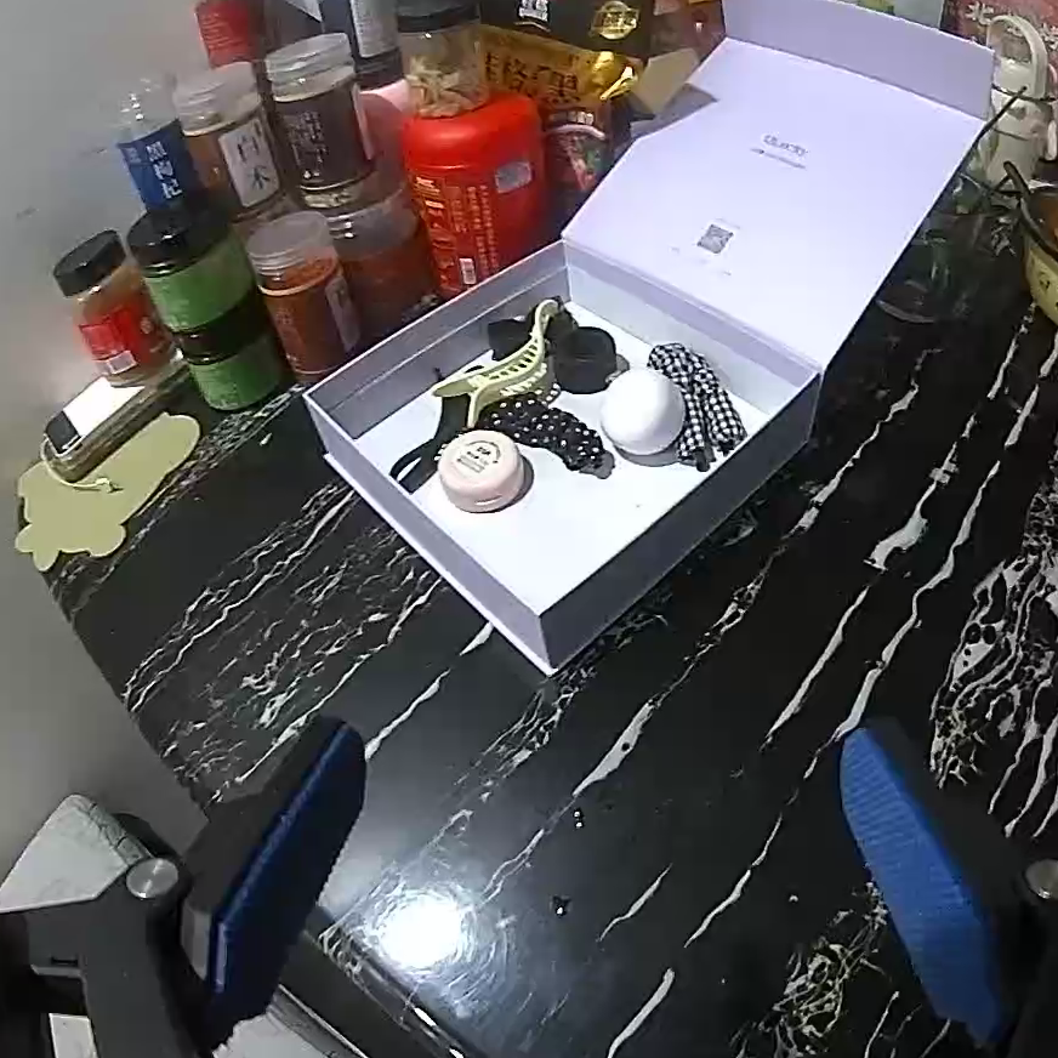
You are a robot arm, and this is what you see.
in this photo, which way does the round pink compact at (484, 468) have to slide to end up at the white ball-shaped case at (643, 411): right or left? right
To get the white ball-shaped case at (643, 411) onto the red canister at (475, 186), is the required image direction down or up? up
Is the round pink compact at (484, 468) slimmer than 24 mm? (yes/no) no
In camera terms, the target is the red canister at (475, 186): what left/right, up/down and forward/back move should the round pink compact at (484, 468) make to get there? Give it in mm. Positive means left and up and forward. 17, 192, 24
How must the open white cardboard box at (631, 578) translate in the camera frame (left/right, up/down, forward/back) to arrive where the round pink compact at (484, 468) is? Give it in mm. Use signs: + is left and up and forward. 84, 60, 47
